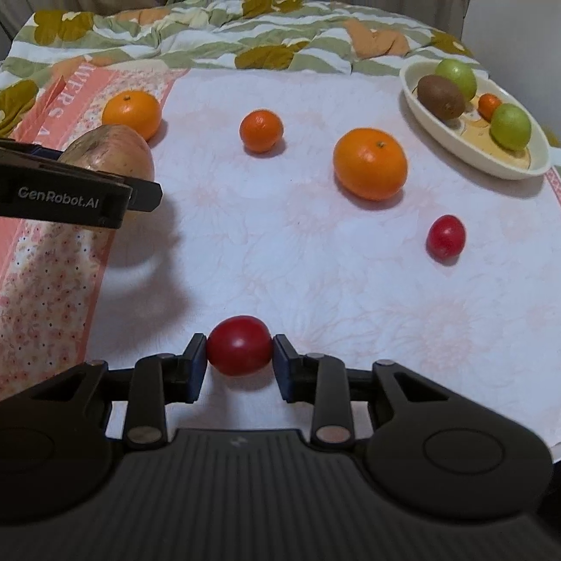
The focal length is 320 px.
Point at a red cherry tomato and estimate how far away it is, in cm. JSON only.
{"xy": [240, 345], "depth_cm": 13.6}
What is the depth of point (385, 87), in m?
0.311
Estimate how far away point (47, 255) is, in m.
0.242
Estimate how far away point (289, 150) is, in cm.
26.6
